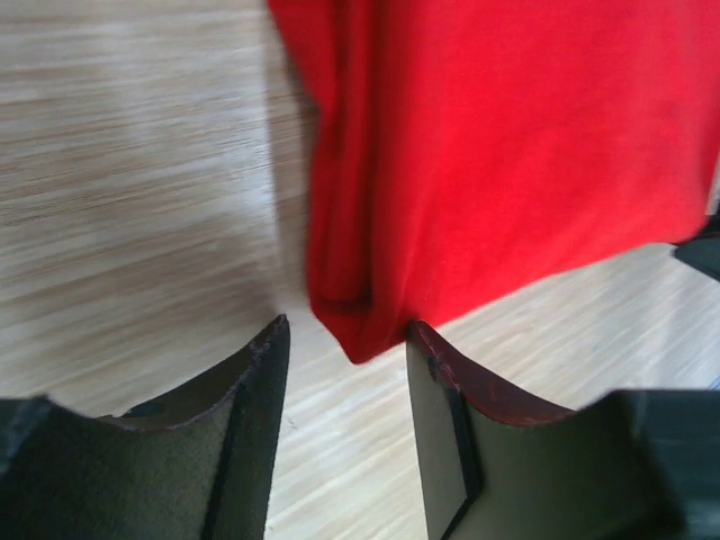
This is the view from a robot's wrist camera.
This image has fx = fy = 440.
Operator: How long would a straight line from the spot at x=230, y=59 to the red t-shirt at pixel x=506, y=135 be?
A: 15 cm
B: 10 cm
C: 7 cm
Robot: B
Operator: Looking at this photo, what's the depth of the red t-shirt at pixel x=506, y=135?
A: 17 cm
B: 36 cm
Robot: A
Operator: Say which is nearer to the lens: the spot at x=230, y=59 or the spot at x=494, y=434.
A: the spot at x=230, y=59
B: the spot at x=494, y=434
Robot: B
Operator: How far would I have to move to get from the spot at x=416, y=412 to the spot at x=515, y=128 in a straight line?
A: 18 cm
B: 7 cm
C: 29 cm
D: 11 cm
Robot: D
Operator: Distance of the spot at x=203, y=19 from the lens?
A: 2 cm
B: 4 cm
C: 7 cm
D: 11 cm
Robot: D
